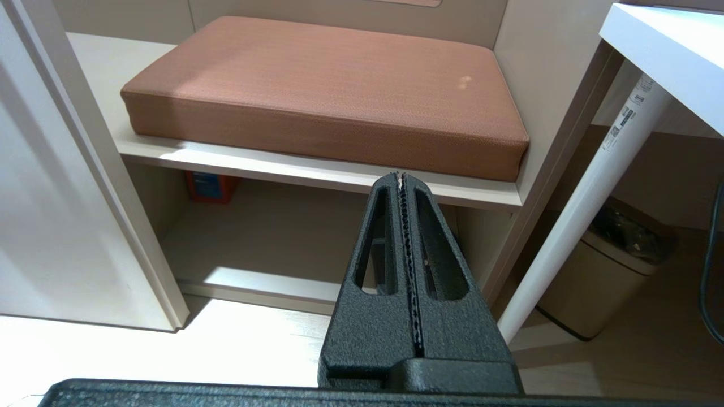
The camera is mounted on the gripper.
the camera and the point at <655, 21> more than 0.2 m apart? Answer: Yep
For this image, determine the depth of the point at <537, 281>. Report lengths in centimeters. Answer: About 59.8 cm
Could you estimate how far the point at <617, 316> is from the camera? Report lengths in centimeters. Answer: About 95.5 cm
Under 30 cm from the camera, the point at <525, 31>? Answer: Nope
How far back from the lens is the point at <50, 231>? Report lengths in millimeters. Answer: About 622 mm
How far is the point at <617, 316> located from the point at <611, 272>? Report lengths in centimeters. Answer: About 29.2 cm
